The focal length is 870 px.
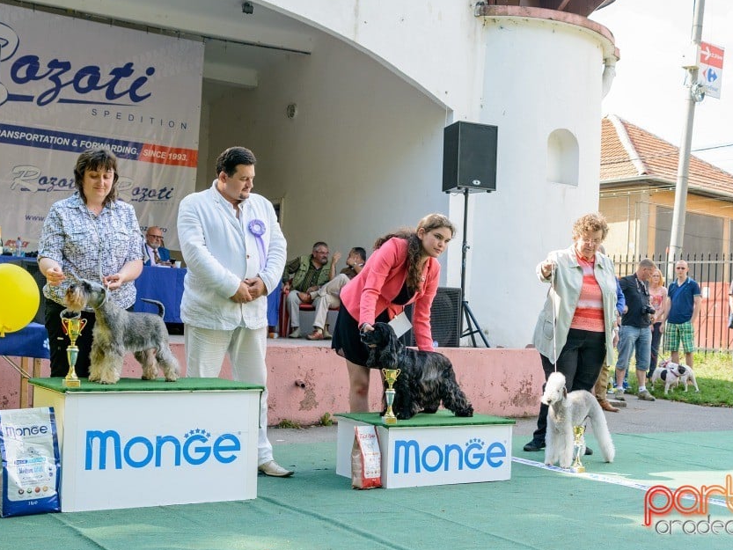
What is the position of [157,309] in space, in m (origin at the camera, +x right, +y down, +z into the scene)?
(-2.10, 0.34, 8.75)

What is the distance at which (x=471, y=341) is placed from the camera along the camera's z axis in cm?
966

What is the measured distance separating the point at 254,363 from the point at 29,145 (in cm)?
761

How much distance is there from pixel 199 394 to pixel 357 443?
3.16 ft

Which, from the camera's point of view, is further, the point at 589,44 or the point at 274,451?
the point at 589,44

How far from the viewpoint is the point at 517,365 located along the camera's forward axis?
8905 millimetres

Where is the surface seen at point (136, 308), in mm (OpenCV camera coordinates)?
(-2138, 311, 8144)

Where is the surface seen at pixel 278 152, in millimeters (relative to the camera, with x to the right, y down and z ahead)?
(-1384, -1924, 13757)

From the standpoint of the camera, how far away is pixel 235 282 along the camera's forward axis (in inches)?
182

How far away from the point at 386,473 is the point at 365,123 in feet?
24.7

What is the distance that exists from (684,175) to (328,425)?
9448mm

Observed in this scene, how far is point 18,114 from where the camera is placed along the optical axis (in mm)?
11168

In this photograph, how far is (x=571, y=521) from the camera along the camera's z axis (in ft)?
13.8

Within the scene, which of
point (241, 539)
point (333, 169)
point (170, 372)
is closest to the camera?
point (241, 539)

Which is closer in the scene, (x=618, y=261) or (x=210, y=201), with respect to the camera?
(x=210, y=201)

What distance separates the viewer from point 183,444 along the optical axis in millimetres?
4264

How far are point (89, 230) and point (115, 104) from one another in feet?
26.3

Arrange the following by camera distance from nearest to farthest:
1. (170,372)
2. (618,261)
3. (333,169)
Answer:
(170,372), (333,169), (618,261)

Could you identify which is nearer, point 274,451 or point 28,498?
point 28,498

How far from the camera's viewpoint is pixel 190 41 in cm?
1208

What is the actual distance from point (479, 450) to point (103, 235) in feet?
8.04

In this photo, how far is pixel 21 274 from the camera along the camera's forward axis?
3.93 m

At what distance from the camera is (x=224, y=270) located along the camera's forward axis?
4.63 metres
